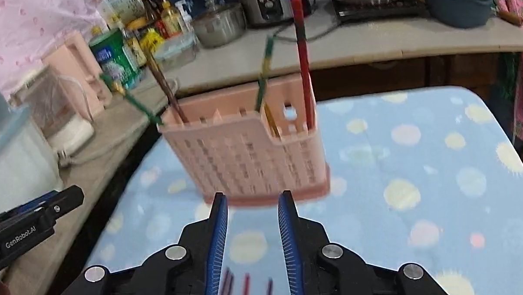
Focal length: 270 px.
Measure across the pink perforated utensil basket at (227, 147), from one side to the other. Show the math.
Real size ≈ 15.9 cm
Edges: (229, 88), (256, 205)
Size in pixels = √((256 - 229)² + (205 - 88)²) = 120 px
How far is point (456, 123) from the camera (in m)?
0.336
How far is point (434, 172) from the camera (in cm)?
29.3
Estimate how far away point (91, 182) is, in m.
0.425
